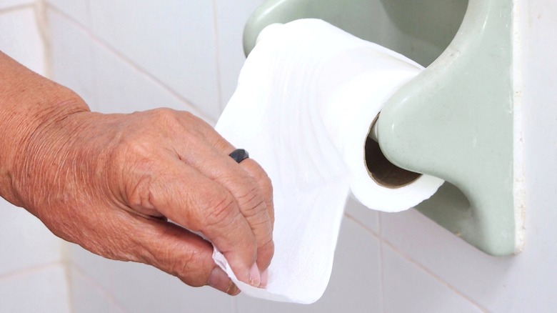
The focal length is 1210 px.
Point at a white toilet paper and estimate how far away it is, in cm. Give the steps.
Pixel: (314, 143)
Edge pixels: (303, 302), (323, 21)
Size in pixels = √((323 − 303)² + (302 − 21)²) = 282 px
Physical size ≈ 16.0 cm
Distance from the camera = focal length × physical size / size in pixels = 1210 × 16.0 / 282 = 68.7 cm
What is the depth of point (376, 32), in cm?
76.4
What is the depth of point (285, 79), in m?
0.71
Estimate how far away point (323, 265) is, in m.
0.66
